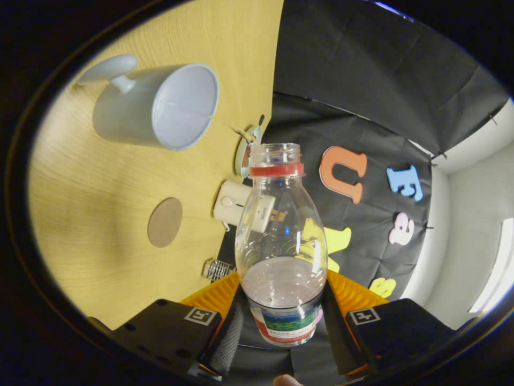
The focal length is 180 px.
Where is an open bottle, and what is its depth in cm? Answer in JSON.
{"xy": [281, 242], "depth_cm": 9.5}
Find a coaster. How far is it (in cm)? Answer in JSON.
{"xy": [165, 221], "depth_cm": 29.5}
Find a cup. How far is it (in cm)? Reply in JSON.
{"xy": [157, 108], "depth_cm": 8.0}
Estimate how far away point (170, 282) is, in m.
0.352
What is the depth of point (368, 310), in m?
0.067
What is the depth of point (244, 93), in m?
0.430
